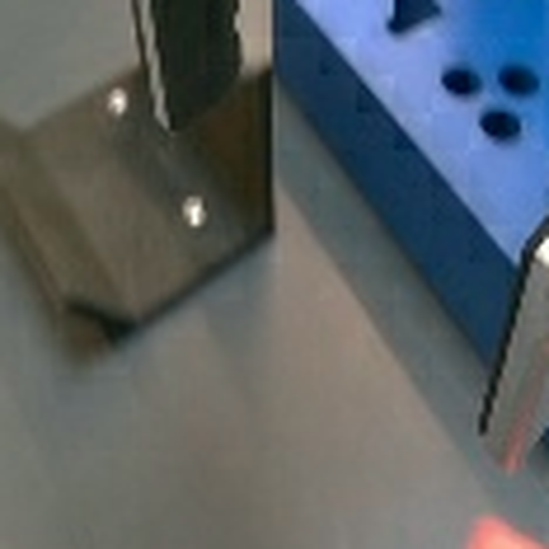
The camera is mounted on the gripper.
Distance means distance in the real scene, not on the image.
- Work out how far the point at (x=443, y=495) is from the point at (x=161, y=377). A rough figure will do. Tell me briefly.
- Straight line: 13 centimetres.
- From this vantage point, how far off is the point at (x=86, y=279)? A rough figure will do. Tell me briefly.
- About 32 centimetres from the camera.
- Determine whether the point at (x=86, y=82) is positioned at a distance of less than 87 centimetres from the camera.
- yes
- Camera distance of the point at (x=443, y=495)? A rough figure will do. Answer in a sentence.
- It's roughly 29 centimetres from the lens.
